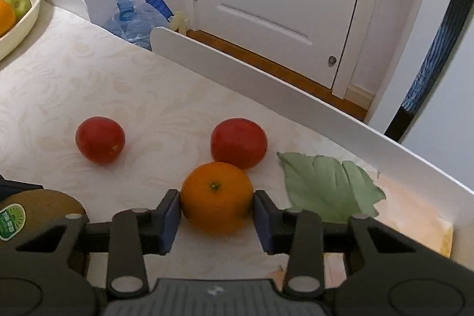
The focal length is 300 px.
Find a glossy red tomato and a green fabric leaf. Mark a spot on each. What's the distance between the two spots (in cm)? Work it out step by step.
Glossy red tomato: pixel (238, 142), depth ≈ 17.0 cm
Green fabric leaf: pixel (329, 184), depth ≈ 16.5 cm
Gap in the image plane ≈ 5.9 cm
Depth gap = 17.0 - 16.5 = 0.5 cm
Distance = √(gap in the image plane² + depth gap²) = √(5.9² + 0.5²) = 5.9 cm
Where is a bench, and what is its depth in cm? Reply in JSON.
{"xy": [57, 103], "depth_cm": 22.7}
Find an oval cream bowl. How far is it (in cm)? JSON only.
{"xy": [20, 33], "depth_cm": 27.2}
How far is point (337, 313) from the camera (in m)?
0.046
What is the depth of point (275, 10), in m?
1.168
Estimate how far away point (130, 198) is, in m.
0.174
